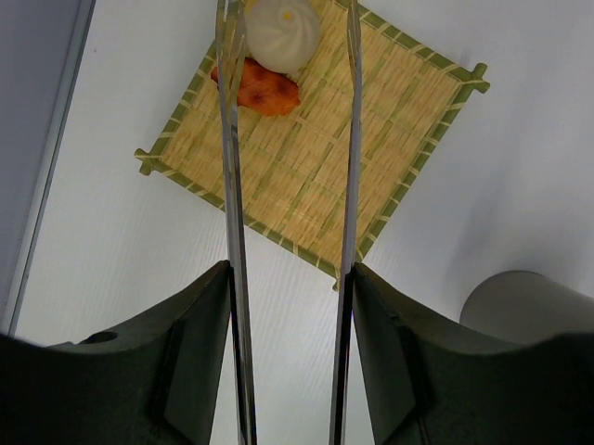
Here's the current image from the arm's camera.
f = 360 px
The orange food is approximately 36 mm in width.
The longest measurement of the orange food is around 51 mm.
